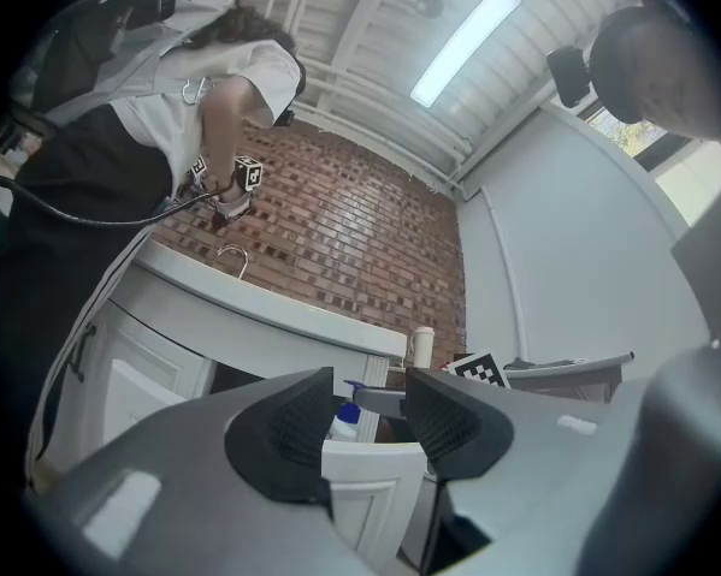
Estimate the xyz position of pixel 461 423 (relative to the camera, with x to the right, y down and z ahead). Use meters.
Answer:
(0.036, 0.049, 0.051)

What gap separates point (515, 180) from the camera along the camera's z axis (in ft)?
3.756

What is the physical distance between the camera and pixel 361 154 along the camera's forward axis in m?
1.405

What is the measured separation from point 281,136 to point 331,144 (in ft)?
1.388

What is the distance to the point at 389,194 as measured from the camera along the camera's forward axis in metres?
1.340

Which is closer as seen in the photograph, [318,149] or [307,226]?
[307,226]

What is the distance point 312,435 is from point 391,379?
33.62 inches

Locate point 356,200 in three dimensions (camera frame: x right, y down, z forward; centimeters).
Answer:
(-2.8, -60.7, 117.9)

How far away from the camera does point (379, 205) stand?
125.0 cm

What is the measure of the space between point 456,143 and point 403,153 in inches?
23.29

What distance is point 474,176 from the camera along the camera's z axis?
1.609m

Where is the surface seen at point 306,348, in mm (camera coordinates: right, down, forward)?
(-101, 112, 324)

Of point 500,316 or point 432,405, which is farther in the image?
point 500,316

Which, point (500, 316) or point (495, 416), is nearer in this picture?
point (495, 416)

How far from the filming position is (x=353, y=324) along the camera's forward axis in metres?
0.346

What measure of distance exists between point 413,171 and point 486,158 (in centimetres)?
90.3

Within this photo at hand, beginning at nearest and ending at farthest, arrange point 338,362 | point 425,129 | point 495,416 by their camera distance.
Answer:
point 495,416 < point 338,362 < point 425,129

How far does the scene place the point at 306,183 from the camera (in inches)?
41.76

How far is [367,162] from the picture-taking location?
4.556 feet

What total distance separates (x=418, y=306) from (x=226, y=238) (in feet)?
3.660

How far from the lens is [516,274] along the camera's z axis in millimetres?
994

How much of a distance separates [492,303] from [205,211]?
1.862m

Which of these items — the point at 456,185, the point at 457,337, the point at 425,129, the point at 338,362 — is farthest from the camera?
the point at 456,185
